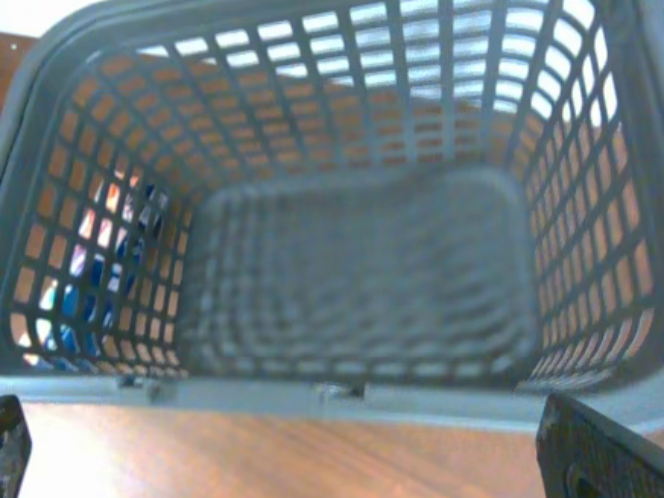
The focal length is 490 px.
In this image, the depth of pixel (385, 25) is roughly 0.371 m.
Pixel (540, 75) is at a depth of 0.379 m.
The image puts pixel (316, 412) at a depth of 0.229 m.
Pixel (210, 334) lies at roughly 0.523 m from the camera.
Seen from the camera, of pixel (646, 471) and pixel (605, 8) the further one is pixel (605, 8).
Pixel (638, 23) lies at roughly 0.270 m from the camera.
